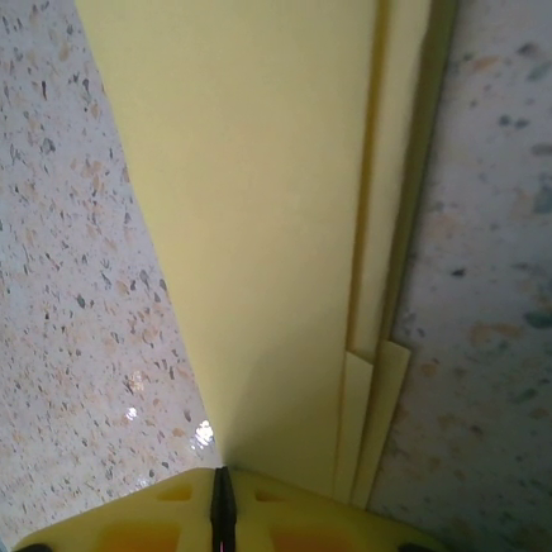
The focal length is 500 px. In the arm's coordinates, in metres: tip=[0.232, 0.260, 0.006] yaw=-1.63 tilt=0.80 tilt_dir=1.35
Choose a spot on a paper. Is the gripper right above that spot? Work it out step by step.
Paper: at (266, 228)
Where the gripper would land: (235, 485)
Error right in the picture ≈ 0.010 m
Error up in the picture ≈ 0.051 m
Picture right, in the arm's axes = (cos(yaw), sin(yaw)) = (cos(-1.63), sin(-1.63)) = (-0.059, -0.998)
Picture up, in the arm's axes = (-sin(yaw), cos(yaw)) = (0.998, -0.059)
Move = error right * picture right + error up * picture up = 0.010 * (-0.059, -0.998) + 0.051 * (0.998, -0.059) = (0.050, -0.013) m
Goal = tip + move = (0.232, 0.260) + (0.050, -0.013) = (0.282, 0.247) m
Length of the move = sqrt(0.050^2 + (-0.013)^2) = 0.052 m
Lined up (within 0.02 m)? 0.052 >= 0.02, so no
